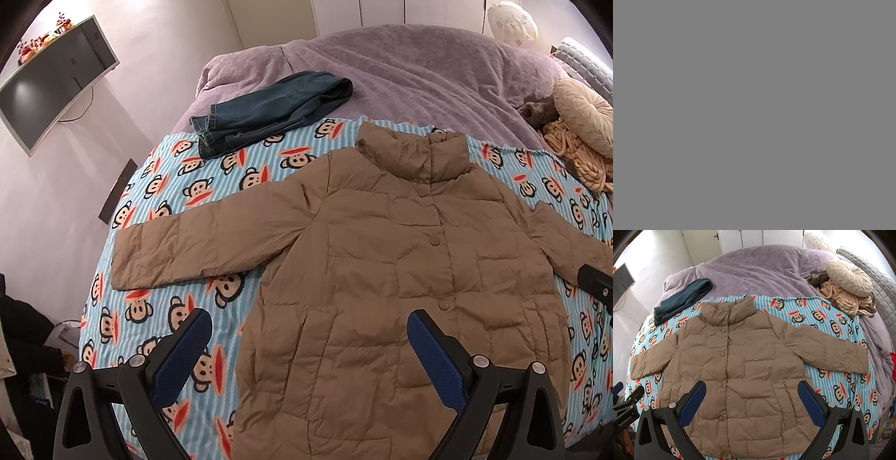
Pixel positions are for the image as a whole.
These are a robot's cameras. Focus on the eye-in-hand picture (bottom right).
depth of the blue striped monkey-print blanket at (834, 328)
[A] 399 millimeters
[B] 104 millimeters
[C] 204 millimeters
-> A
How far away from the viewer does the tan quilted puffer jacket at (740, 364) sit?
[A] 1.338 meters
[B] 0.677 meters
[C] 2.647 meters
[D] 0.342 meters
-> D
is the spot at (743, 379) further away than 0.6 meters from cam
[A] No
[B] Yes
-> A
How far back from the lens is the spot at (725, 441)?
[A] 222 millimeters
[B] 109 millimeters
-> A
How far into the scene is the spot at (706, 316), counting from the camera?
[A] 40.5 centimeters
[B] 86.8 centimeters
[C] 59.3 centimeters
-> A
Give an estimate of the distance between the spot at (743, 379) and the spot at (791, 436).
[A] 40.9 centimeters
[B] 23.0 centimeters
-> B
